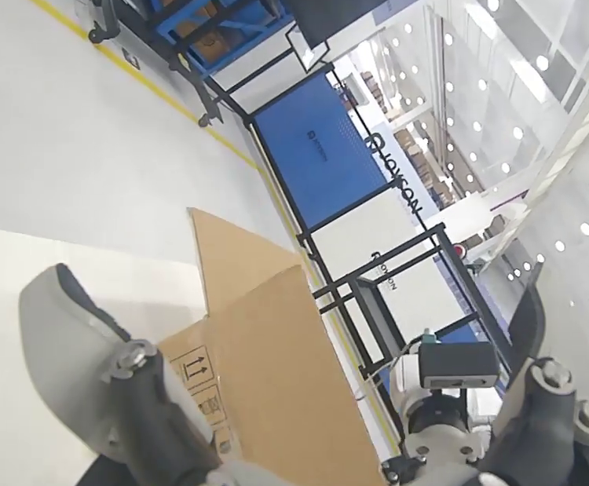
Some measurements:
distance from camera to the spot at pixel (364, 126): 12 ft
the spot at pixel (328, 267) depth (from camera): 12 ft
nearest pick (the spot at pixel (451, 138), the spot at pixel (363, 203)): The spot at pixel (363, 203)
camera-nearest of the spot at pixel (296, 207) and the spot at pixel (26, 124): The spot at pixel (26, 124)
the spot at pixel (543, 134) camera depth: 16 ft
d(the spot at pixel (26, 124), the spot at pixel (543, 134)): 18 ft
